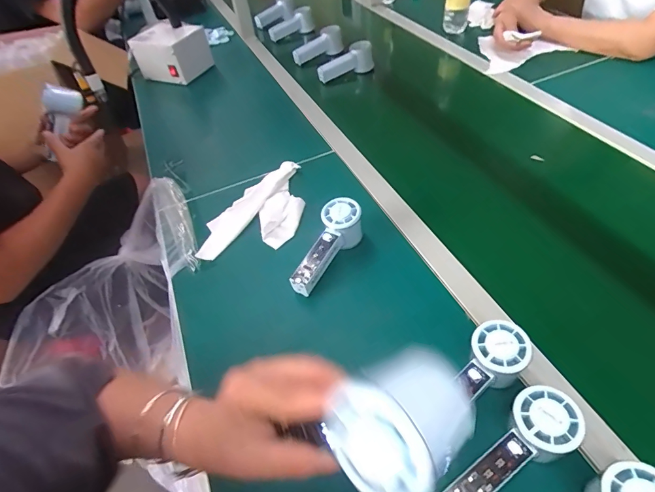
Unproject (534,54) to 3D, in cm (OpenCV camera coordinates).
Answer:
(50.6, -46.8, 95.7)

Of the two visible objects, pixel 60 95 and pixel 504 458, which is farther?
pixel 60 95

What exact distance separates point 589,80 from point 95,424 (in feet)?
3.523

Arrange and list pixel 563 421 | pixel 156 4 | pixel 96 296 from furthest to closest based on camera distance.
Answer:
pixel 156 4 → pixel 96 296 → pixel 563 421

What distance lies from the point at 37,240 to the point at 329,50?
0.831 meters

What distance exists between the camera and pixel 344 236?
0.566m

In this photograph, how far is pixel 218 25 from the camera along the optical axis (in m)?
1.248

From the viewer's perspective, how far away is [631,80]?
84.2 centimetres

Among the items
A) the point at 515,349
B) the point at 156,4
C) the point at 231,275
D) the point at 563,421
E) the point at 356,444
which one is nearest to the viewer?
the point at 356,444

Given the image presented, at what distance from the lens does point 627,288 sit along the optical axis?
1036 mm

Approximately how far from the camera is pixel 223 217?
66.3cm

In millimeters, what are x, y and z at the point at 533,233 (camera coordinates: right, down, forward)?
(592, -35, 1124)

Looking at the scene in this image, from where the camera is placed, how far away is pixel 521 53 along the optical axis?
0.960 metres

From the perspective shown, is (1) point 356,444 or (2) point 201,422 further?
(2) point 201,422

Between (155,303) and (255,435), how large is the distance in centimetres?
73.5

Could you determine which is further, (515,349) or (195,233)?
(195,233)

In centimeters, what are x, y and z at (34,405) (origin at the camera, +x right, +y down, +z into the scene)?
(-21.4, 11.7, 28.6)

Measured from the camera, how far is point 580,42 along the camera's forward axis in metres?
0.939

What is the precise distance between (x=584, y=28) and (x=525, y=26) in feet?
0.428

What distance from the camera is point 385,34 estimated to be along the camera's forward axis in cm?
140.3

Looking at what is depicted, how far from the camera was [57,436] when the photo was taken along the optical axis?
28.2 cm

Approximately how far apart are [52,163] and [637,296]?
1.438 metres

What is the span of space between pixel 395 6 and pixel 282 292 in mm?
1211
